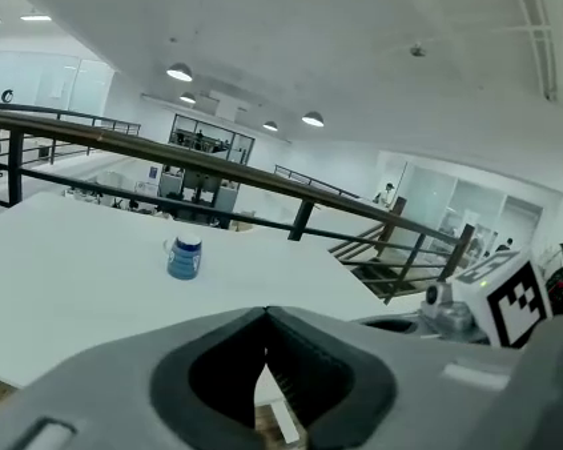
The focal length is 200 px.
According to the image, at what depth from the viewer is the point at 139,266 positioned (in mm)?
413

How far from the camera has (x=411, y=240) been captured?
4660mm

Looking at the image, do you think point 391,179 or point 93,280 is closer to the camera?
point 93,280

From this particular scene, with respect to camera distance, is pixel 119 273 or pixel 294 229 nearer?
pixel 119 273

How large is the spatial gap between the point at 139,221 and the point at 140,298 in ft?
1.188

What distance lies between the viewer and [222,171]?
76.9 centimetres

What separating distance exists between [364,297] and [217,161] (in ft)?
2.503

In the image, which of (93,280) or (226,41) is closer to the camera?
(93,280)

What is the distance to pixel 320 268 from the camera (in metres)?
0.805

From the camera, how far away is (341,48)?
2.913m

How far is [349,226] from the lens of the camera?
3.766 m

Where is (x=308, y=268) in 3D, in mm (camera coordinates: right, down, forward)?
(103, 167, 766)

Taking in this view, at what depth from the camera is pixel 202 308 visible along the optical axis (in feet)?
1.302

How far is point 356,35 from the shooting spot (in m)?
2.471

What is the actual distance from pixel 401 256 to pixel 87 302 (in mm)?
5383

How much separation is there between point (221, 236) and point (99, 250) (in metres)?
0.428

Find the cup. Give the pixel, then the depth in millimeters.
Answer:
[184,257], 430 millimeters

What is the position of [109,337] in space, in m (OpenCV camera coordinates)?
(-0.269, 0.186, 0.236)
